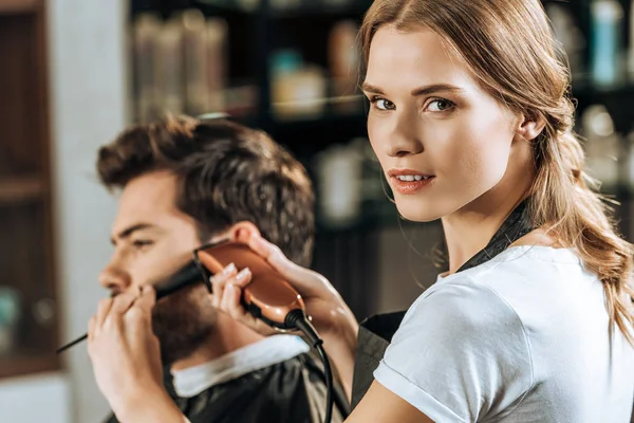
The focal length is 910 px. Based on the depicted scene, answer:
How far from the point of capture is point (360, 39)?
2.67ft

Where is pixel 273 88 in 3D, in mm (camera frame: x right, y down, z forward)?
(-150, -422, 3117)

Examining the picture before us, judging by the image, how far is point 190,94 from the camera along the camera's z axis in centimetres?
269

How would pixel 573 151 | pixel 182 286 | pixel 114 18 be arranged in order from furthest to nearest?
pixel 114 18 > pixel 182 286 > pixel 573 151

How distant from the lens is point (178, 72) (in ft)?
8.65

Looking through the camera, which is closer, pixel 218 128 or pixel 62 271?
pixel 218 128

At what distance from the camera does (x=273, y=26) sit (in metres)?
3.30

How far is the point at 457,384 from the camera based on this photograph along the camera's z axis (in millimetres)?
683

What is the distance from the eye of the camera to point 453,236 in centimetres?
83

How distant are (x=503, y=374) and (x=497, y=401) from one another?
0.09 feet

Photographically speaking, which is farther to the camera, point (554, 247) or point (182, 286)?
point (182, 286)

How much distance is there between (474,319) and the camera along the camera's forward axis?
686 millimetres

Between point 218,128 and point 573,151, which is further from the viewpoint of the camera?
point 218,128

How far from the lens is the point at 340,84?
332 centimetres

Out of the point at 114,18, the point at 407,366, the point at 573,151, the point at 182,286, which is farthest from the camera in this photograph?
the point at 114,18

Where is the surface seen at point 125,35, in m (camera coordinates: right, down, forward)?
(-0.54, -0.50, 2.56)

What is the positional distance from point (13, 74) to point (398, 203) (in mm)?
2210

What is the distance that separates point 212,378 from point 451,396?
486mm

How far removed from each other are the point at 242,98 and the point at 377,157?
2.30 m

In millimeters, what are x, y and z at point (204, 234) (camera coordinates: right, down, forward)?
(-133, 27, 1075)

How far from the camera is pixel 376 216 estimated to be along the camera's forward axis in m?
3.29

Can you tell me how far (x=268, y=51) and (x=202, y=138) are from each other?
1956mm

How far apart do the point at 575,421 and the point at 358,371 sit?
0.21 metres
